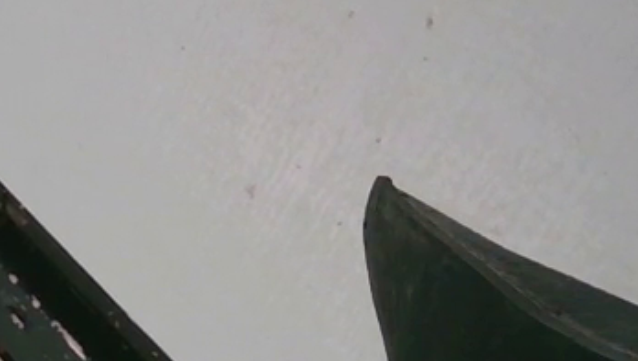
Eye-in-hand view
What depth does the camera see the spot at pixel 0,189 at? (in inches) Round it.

15 in

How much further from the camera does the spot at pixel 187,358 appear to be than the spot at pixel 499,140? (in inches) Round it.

3 in

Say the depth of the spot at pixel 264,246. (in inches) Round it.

12 in

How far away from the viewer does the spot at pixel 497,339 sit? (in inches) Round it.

4 in

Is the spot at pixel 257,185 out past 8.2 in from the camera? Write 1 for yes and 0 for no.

1

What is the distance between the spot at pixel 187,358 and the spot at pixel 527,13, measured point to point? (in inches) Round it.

7 in

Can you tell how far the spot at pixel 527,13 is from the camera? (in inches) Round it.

10 in

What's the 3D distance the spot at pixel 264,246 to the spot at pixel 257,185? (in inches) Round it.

1 in

